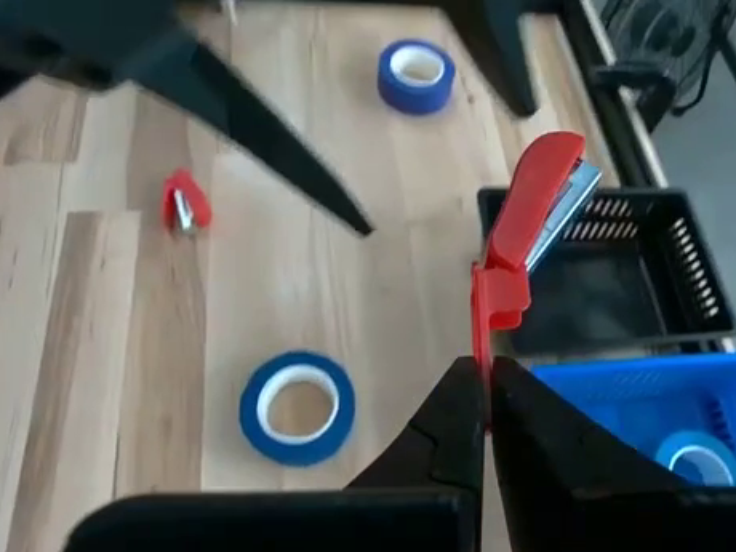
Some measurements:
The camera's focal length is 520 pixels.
Moving the blue basket at pixel (653, 397) away from the photo's centre by pushing: which side is the pusher on, right or left? left
Moving the blue basket at pixel (653, 397) away from the photo's centre by pulling: which side is the puller on, right or left? right
Which direction, right or left, would you tug the black basket at pixel (626, 282) to get it nearer the middle of the image? left
